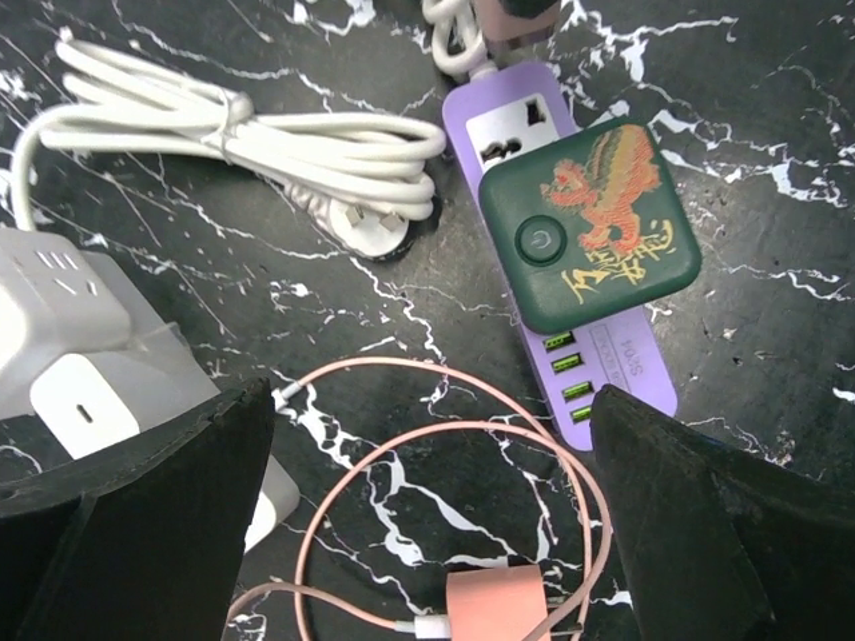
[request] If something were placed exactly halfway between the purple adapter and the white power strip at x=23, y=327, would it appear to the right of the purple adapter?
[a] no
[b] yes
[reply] a
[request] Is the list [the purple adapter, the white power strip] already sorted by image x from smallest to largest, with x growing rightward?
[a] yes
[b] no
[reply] b
